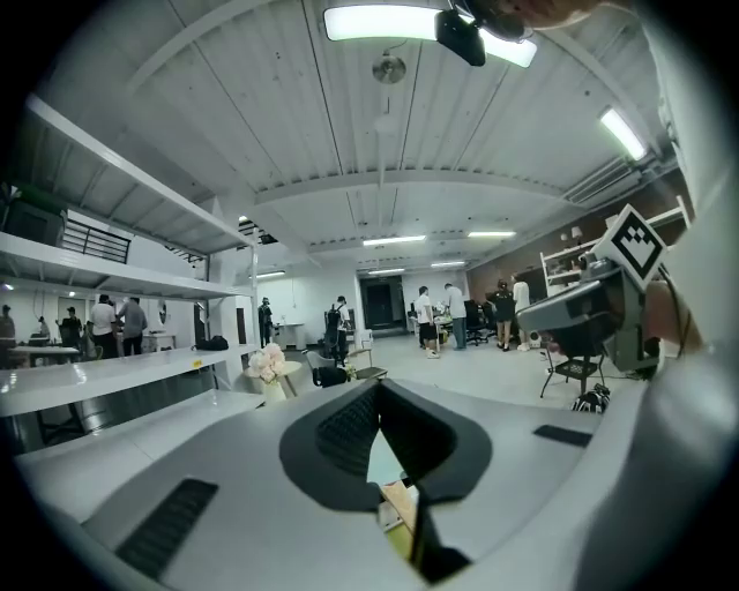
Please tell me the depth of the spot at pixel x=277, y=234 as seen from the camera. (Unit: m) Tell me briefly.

Looks like 2.67 metres.

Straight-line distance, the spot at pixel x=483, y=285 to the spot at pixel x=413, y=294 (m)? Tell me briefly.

Close to 2.49 metres.

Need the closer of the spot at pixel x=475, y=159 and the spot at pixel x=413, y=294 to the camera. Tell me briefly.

The spot at pixel x=475, y=159.

